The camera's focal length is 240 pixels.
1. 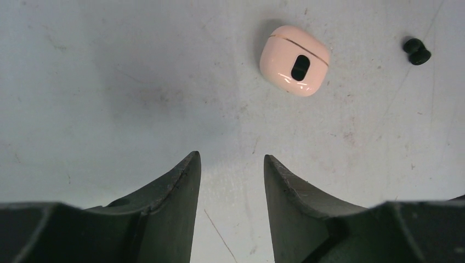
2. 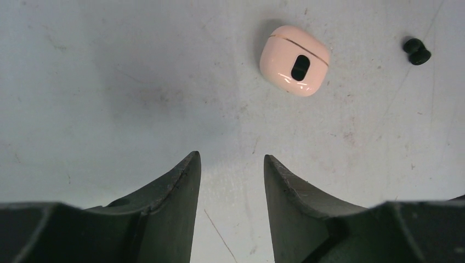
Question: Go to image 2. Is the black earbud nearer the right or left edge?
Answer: right

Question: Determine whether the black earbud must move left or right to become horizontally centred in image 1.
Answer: left

